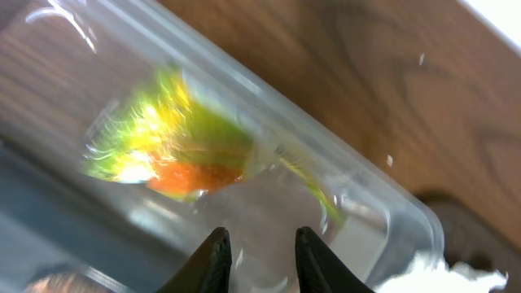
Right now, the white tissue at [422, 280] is 21 cm from the gripper tips.
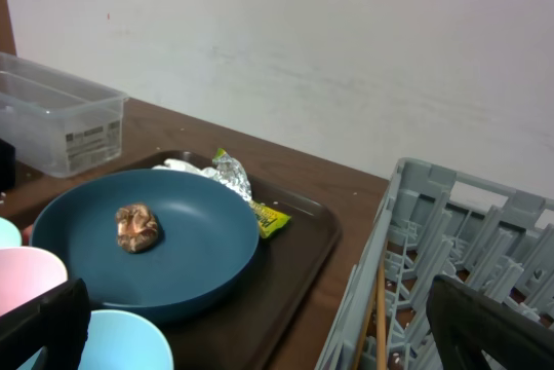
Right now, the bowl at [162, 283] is 24 cm from the gripper tips.
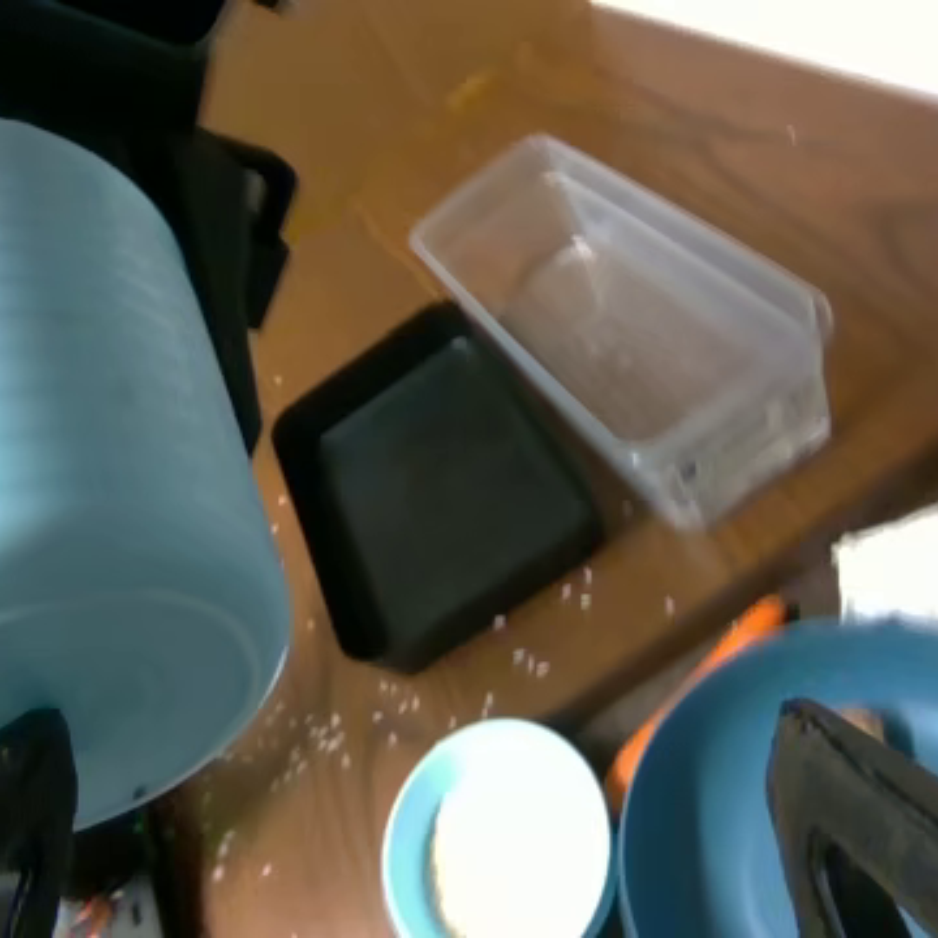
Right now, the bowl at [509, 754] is 36 cm from the gripper tips.
